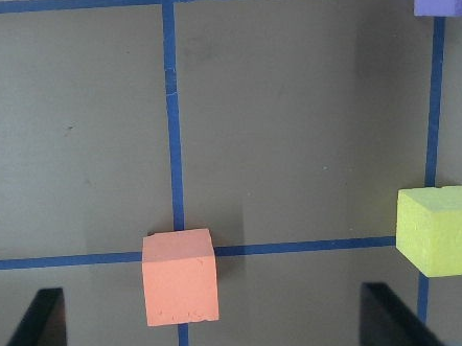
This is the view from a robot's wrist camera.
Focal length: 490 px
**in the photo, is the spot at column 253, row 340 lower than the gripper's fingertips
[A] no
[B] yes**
B

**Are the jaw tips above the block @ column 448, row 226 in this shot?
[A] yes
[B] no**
B

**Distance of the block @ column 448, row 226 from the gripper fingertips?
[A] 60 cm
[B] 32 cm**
B

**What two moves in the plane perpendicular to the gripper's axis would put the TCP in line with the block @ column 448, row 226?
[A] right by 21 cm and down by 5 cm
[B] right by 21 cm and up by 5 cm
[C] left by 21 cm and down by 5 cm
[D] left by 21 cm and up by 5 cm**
A

